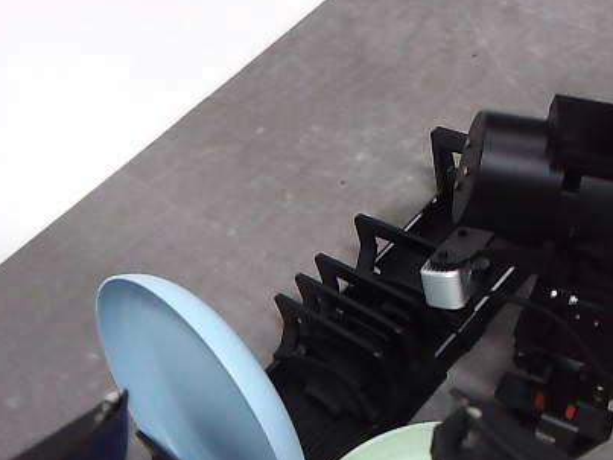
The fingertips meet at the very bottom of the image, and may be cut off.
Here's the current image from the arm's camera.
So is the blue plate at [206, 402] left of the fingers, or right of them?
left

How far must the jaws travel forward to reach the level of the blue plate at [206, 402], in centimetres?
30.1cm

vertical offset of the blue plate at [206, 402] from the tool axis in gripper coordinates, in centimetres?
17.2cm down

